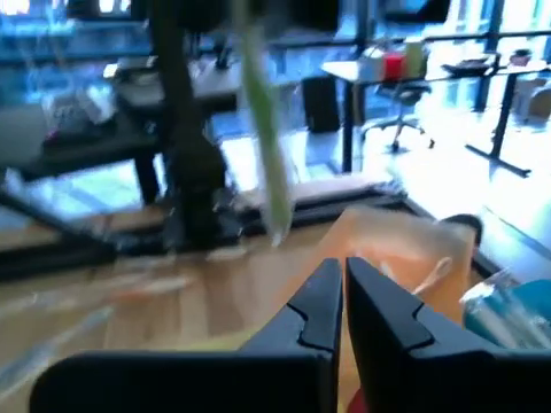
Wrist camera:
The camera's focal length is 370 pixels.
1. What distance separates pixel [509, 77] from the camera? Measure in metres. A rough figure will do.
Roughly 2.67 m.
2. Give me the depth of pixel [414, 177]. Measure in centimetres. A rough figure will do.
Roughly 281 cm.
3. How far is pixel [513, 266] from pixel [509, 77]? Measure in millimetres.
Roughly 1682 mm.
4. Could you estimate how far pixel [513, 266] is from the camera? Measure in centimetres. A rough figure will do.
Roughly 178 cm.
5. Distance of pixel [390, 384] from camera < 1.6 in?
No.
